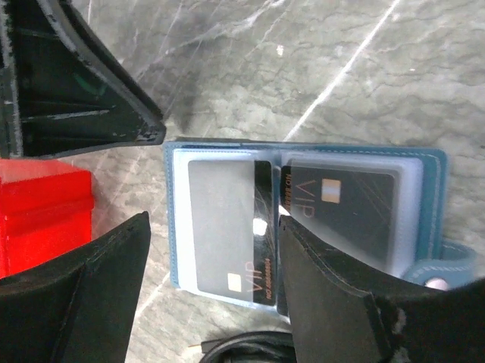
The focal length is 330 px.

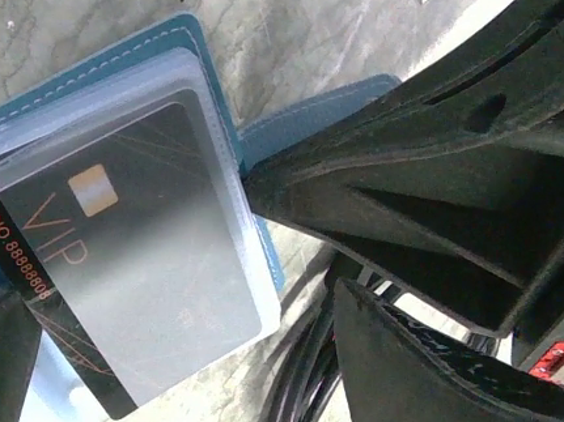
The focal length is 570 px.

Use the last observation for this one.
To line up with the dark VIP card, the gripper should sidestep left.
